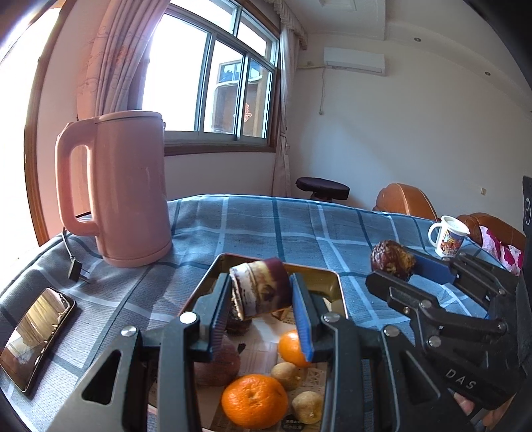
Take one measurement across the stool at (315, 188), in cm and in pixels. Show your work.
Real span ≈ 58.3 cm
Opposite edges: (295, 185), (349, 194)
Span in pixels = sqrt((349 - 295)^2 + (194 - 185)^2) = 55 px
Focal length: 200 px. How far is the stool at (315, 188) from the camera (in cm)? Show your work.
Depth = focal length * real span / span in pixels = 200 * 58.3 / 55 = 212.0 cm
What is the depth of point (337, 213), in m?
0.440
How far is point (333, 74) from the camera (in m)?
1.927
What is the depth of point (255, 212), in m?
0.411
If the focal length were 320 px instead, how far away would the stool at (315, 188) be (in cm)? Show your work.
Depth = focal length * real span / span in pixels = 320 * 58.3 / 55 = 339.2 cm
